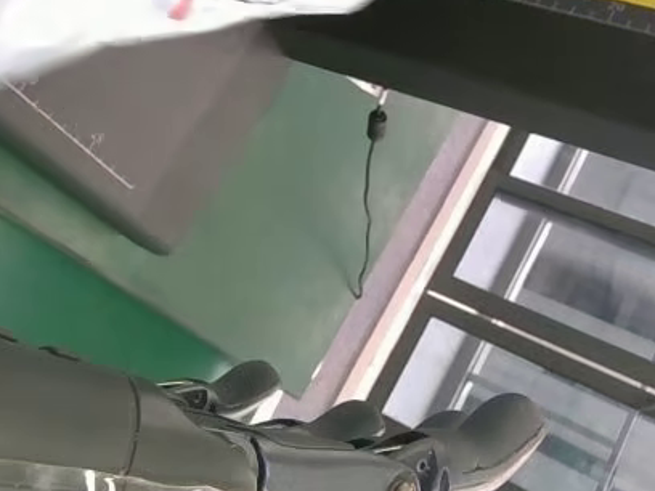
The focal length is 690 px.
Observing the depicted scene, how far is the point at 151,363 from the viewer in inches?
19.53

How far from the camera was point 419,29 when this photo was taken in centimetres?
38.0

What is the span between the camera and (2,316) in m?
0.378

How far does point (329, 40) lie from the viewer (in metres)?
0.401

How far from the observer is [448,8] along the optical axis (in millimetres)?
379

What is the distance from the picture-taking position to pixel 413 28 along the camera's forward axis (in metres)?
0.382

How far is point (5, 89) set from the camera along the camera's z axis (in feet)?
0.964
